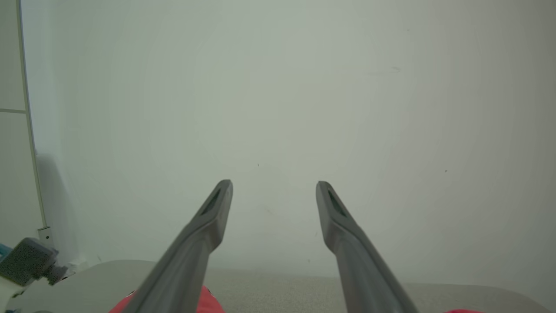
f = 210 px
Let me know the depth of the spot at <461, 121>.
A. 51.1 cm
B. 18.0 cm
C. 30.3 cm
A.

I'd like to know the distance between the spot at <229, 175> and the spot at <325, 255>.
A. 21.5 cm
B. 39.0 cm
B.

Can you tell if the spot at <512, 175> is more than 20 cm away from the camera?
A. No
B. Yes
B.

